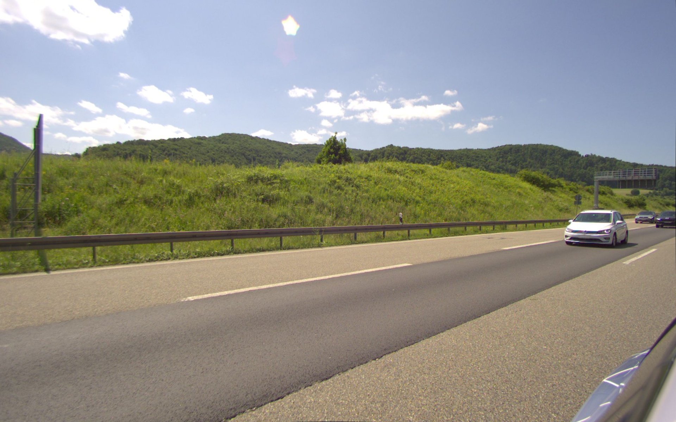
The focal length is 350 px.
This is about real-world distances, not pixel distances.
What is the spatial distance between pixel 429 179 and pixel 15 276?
29600mm

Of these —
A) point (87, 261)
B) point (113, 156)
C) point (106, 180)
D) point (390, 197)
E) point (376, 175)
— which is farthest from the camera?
point (376, 175)

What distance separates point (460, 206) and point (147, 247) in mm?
24106

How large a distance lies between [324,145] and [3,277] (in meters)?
37.9

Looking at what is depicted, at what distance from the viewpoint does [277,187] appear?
19.2m

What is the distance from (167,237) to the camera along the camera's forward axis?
10.7 m

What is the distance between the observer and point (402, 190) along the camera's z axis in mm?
26120

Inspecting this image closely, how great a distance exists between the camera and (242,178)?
699 inches

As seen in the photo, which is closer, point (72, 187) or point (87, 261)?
point (87, 261)

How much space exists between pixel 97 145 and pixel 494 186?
40189mm

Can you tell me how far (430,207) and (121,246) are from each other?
21.3 m

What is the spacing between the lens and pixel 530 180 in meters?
61.2

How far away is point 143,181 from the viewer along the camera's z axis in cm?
1564

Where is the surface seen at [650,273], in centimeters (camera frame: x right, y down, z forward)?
(729, 148, 804)

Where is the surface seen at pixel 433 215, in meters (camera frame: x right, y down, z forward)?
(7.24, 0.59, 25.29)

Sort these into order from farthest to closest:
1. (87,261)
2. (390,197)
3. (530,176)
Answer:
(530,176) → (390,197) → (87,261)

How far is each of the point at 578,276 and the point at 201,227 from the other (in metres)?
12.5

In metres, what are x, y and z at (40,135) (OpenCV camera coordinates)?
(-7.92, -1.87, 9.44)

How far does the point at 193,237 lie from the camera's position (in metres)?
11.2

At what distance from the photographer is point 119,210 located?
1310 cm

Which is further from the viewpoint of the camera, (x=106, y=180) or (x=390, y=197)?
(x=390, y=197)

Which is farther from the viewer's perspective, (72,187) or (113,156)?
(113,156)

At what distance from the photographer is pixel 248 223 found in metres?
15.4
